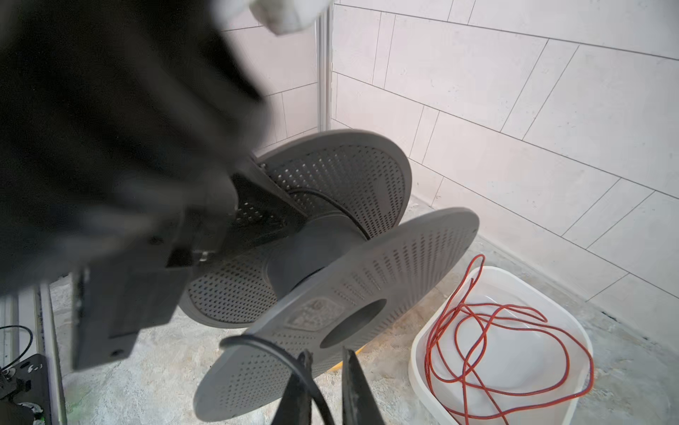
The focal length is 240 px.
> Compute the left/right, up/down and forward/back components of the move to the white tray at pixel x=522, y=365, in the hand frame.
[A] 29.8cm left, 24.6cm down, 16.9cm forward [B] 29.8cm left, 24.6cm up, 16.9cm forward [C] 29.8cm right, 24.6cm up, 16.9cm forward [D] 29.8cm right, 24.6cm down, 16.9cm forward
[D]
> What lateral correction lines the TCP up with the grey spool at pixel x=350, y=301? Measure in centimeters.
1.3cm right
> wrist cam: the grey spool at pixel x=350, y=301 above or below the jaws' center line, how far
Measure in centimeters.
0.6cm up
